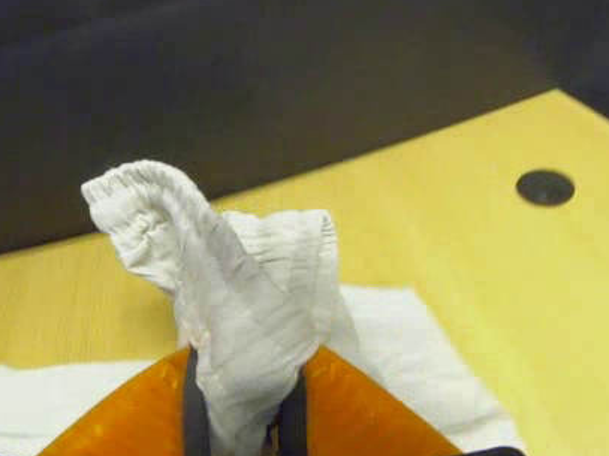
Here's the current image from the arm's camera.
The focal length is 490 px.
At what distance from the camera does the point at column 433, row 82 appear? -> 47.5cm
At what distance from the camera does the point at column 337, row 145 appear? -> 50.9cm
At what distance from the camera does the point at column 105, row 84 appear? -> 35.4cm
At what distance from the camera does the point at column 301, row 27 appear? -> 36.9cm
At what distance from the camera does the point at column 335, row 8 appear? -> 36.2cm
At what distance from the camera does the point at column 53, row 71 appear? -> 32.5cm
